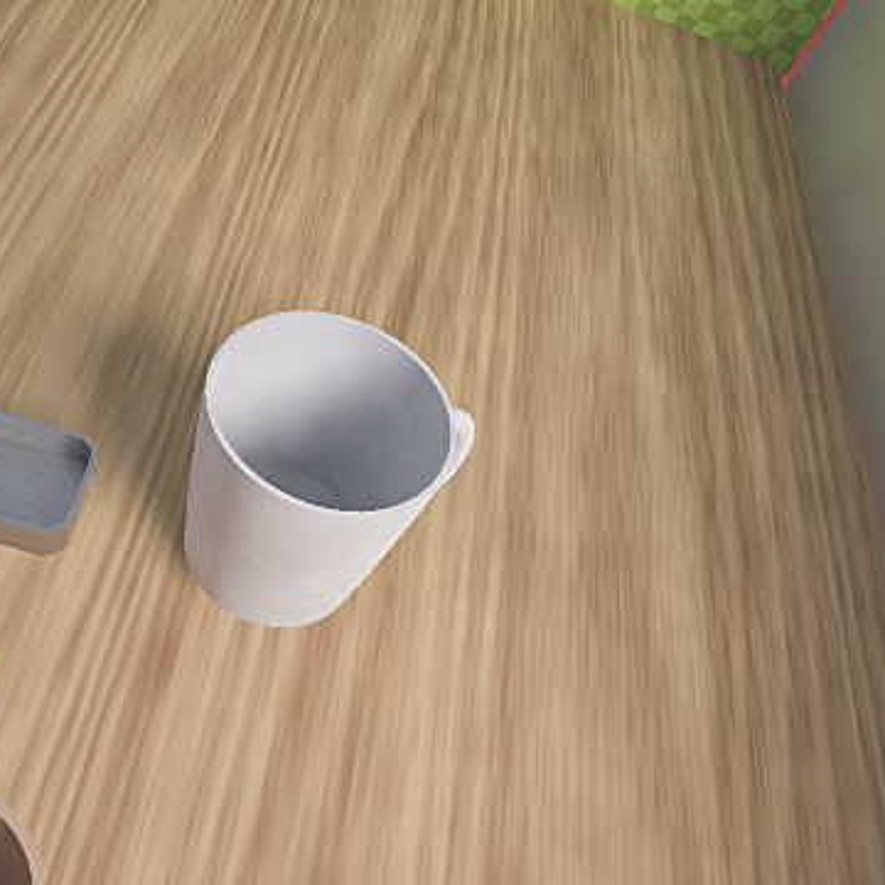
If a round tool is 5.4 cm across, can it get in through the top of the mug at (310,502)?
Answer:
Yes
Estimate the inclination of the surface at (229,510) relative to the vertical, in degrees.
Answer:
4
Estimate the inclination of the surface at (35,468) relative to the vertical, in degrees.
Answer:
90
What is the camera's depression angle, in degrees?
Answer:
47
